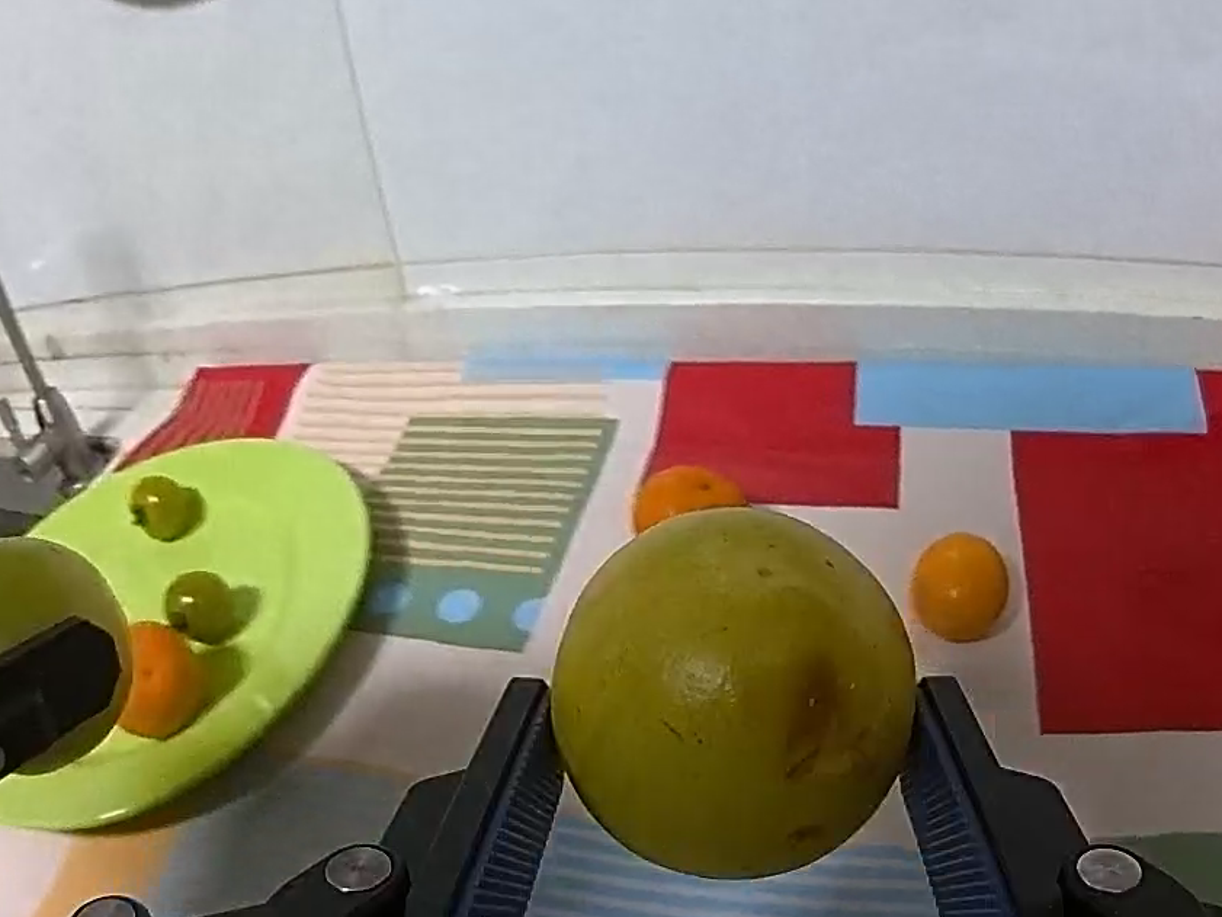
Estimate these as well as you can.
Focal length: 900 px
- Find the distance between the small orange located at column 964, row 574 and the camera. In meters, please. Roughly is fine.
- About 0.28 m.
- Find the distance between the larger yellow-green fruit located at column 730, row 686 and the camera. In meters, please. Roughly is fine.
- About 0.09 m.
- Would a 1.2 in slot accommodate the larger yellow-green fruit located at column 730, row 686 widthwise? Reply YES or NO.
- NO.
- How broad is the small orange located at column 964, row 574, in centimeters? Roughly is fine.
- About 3 cm.
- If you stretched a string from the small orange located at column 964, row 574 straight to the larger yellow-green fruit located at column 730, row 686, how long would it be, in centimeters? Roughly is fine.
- About 20 cm.
